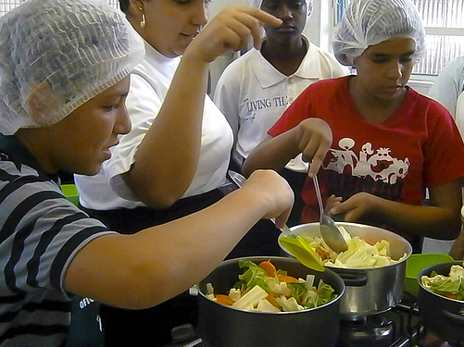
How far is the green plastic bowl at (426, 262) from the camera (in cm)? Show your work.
Edges: (444, 254), (406, 292)
True size ≈ 10.2 cm
Apparent size = √((444 − 406)² + (292 − 254)²) = 54 px
Focal length ≈ 580 px
Depth = focal length × true size / apparent size = 580 × 10.2 / 54 = 109.6 cm
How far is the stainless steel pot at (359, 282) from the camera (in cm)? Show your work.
Edges: (290, 229), (399, 303)
True size ≈ 19.3 cm
Apparent size = √((399 − 290)² + (303 − 229)²) = 132 px
Depth = focal length × true size / apparent size = 580 × 19.3 / 132 = 84.8 cm
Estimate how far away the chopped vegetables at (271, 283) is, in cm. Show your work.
Edges: (205, 294), (337, 294)
True size ≈ 19.1 cm
Apparent size = 337 − 205 = 132 px
Depth = focal length × true size / apparent size = 580 × 19.1 / 132 = 83.9 cm
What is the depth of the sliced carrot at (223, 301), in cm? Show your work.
Edges: (215, 297), (233, 301)
True size ≈ 2.7 cm
Apparent size = √((233 − 215)² + (301 − 297)²) = 18 px
Depth = focal length × true size / apparent size = 580 × 2.7 / 18 = 87.0 cm
